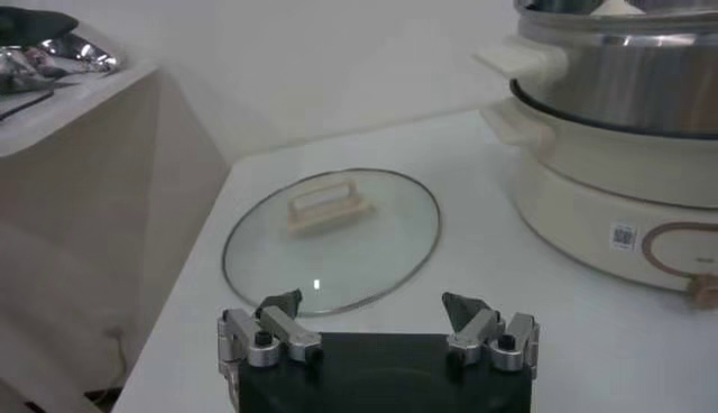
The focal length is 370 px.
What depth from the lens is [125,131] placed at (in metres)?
0.683

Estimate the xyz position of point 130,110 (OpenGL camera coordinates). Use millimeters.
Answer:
(-416, 176, -661)

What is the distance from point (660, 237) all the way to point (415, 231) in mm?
228

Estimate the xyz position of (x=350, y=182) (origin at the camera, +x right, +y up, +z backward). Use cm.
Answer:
(-1.3, 3.1, -45.1)

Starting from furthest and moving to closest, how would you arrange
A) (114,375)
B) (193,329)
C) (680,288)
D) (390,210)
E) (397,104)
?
(114,375) → (397,104) → (390,210) → (193,329) → (680,288)

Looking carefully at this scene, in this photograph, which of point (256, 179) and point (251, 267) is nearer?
point (251, 267)

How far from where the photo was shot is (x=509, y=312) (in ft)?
1.076

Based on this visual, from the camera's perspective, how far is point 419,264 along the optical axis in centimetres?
39.3

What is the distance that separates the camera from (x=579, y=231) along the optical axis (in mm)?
331

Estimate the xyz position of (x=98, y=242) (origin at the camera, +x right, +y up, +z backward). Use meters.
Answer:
(-0.592, -0.079, -0.823)

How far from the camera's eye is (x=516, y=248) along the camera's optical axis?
38.7cm

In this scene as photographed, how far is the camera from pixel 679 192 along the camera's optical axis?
0.841 feet

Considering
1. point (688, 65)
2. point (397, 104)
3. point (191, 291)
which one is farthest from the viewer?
point (397, 104)

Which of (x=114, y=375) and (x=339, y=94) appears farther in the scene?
(x=114, y=375)

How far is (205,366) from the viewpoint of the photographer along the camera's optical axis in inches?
13.52

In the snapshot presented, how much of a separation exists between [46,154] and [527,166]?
837 mm

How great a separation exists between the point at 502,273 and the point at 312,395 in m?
0.286

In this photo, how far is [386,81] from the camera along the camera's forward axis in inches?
25.79

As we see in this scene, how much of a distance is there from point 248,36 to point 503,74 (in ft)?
1.549

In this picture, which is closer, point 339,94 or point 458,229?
point 458,229

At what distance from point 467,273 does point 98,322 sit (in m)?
1.042

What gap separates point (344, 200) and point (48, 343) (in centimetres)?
109.0

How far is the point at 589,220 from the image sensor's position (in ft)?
1.037
